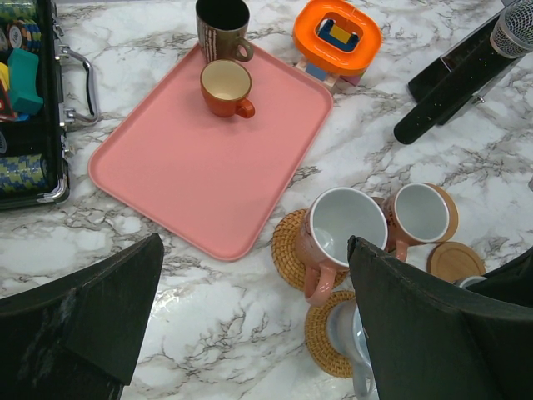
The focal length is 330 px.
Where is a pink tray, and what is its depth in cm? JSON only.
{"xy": [208, 175], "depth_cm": 42.0}
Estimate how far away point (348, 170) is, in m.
0.471
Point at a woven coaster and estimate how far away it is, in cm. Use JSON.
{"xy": [291, 268], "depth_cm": 39.8}
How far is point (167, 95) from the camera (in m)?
0.446
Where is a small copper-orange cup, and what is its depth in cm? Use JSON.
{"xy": [225, 79], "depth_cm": 41.2}
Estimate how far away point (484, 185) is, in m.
0.515
